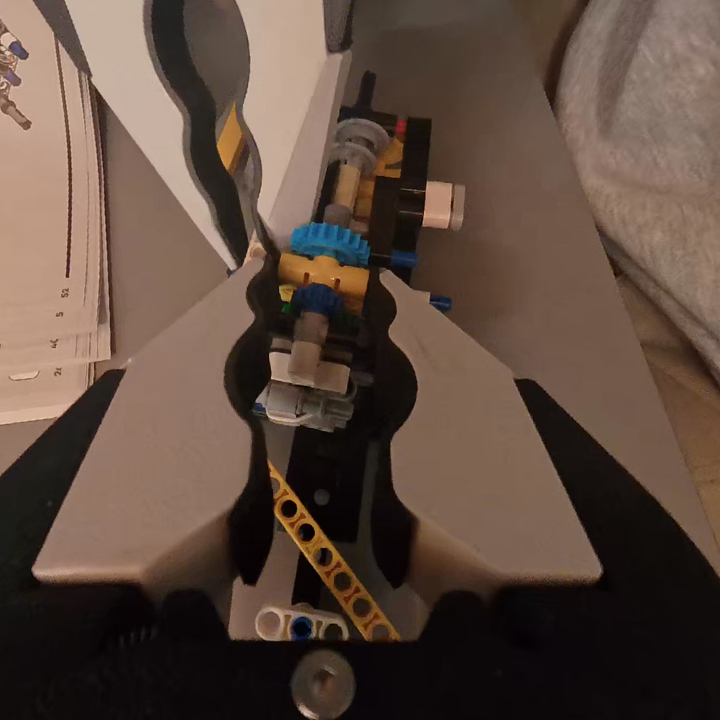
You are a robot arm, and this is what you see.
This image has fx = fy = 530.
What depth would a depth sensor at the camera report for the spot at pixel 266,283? about 4.9 inches
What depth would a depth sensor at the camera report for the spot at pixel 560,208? about 8.3 inches
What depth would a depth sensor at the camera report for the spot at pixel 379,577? about 6.8 inches
